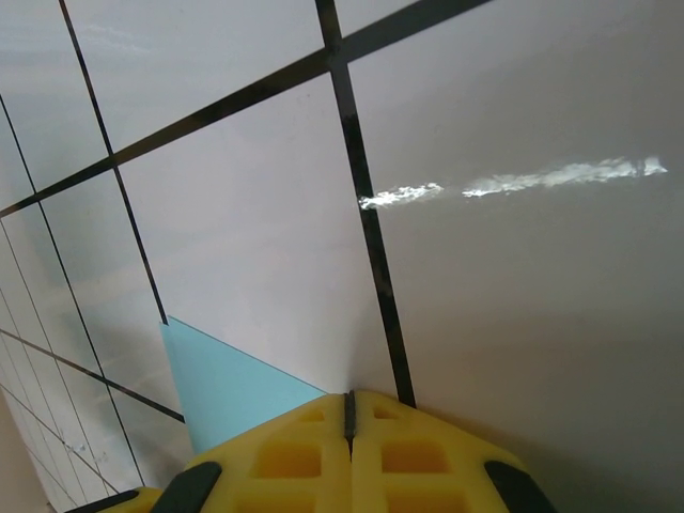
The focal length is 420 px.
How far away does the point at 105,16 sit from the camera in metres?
0.113

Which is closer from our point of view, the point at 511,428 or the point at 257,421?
the point at 511,428

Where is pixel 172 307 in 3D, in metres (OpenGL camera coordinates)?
(-0.057, -0.016, -0.142)

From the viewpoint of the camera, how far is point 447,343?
74 mm

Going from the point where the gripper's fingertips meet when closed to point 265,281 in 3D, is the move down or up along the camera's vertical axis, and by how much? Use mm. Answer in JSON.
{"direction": "up", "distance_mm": 29}

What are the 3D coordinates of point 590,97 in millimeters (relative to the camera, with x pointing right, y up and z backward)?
(30, 19, -50)

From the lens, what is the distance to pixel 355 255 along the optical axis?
81 mm

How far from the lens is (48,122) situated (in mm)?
165

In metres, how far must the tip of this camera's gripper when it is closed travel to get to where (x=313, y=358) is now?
0.016

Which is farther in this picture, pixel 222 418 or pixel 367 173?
pixel 222 418

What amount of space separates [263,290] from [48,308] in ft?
0.734

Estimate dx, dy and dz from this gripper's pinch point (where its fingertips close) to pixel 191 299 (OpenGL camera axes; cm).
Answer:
(-4.9, 2.2, -3.8)

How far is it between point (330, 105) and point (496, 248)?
3.8 centimetres

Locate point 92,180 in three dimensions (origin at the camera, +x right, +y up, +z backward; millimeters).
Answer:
(-91, 30, -153)

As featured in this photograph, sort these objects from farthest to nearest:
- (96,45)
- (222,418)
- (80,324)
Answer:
(80,324) → (222,418) → (96,45)

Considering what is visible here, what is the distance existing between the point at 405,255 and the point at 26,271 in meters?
0.289

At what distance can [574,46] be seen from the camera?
1.93 inches

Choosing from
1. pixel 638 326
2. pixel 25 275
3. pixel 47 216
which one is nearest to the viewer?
pixel 638 326

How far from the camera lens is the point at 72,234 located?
18.7 centimetres

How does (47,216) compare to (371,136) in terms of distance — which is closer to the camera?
(371,136)

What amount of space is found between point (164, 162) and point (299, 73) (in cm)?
5.8

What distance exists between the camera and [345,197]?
0.078 metres

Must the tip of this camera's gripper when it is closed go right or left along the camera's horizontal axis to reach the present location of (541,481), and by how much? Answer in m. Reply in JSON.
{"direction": "right", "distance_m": 0.031}

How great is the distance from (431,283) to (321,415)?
33mm

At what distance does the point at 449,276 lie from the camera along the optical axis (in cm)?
6.9

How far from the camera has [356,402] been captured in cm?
8.3
